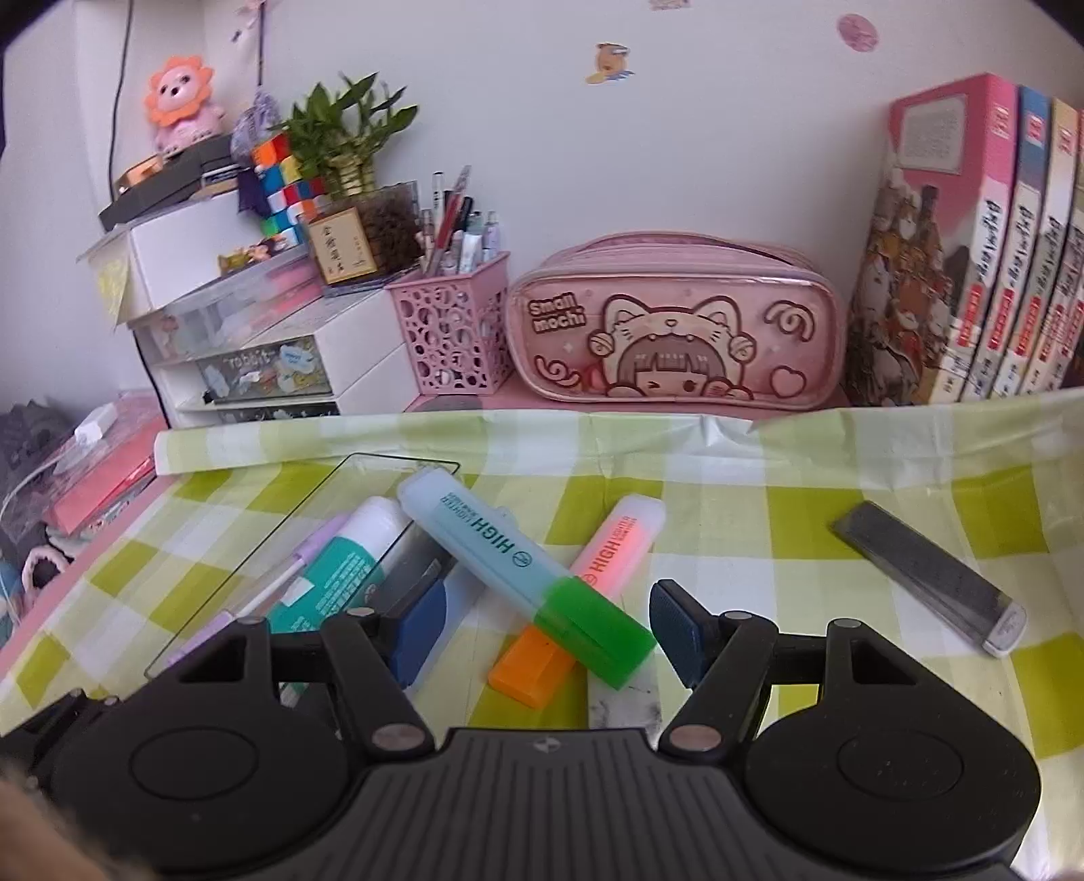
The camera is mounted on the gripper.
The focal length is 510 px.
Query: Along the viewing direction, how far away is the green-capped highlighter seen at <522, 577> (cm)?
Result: 17.6 centimeters.
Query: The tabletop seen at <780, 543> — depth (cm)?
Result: 22.0 centimeters.
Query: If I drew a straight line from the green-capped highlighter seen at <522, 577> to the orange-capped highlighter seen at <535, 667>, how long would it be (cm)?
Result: 3.4 centimeters.
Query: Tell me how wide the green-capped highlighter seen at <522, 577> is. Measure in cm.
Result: 2.2 centimeters.
